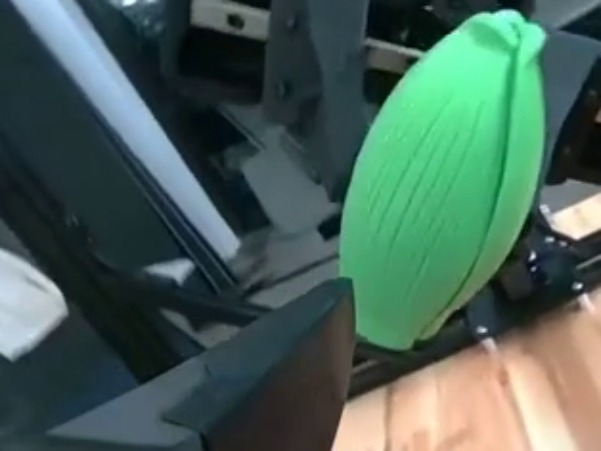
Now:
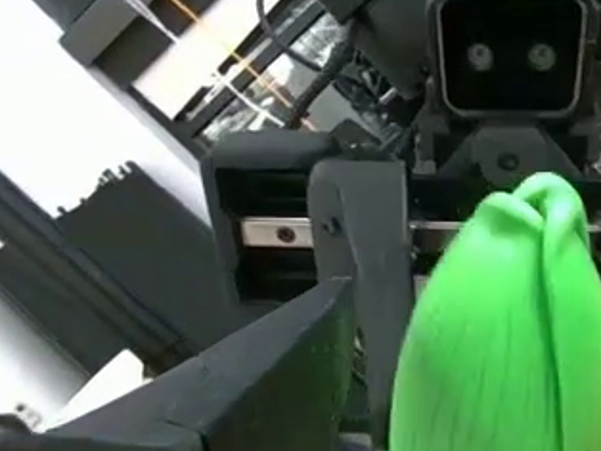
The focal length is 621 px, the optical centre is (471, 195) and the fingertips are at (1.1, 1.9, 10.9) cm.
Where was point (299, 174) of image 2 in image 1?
out of view
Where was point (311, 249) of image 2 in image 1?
[260, 41]
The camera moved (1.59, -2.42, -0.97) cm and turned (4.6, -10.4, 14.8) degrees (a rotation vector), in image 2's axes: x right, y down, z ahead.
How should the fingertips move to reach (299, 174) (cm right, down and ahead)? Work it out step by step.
In image 1: out of view, so can't triangulate
Depth by eye ≈ 17.5 cm
Right of the camera = (x - centre x) × depth / focal length = (299 - 471) × 17.5 / 621 = -4.8 cm
Down from the camera = (y - centre y) × depth / focal length = (174 - 195) × 17.5 / 621 = -0.6 cm
Offset = (right, down, depth) - fingertips = (-4.8, -0.6, 17.5) - (1.1, 1.9, 10.9) = (-5.9, -2.5, 6.6) cm
If I closed now, would that point be between the fingertips? no
